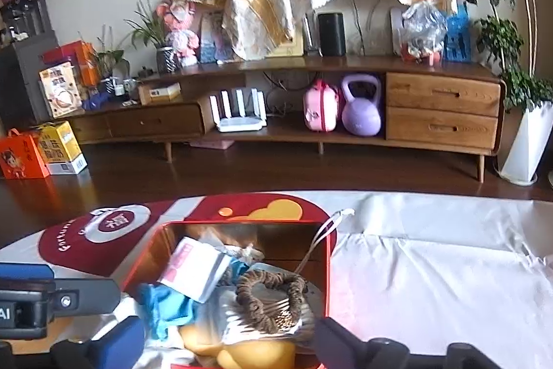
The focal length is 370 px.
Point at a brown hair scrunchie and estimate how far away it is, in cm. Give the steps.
Pixel: (248, 302)
Edges: (236, 298), (302, 306)
Size in pixels = √((302 - 236)² + (306 - 298)²) = 66 px
Physical size ≈ 4.9 cm
Depth = focal length · physical size / size in pixels = 370 · 4.9 / 66 = 27.5 cm
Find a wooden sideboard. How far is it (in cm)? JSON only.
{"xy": [449, 106], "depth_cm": 119.9}
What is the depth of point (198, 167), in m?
1.798
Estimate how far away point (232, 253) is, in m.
0.354
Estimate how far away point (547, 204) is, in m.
0.374
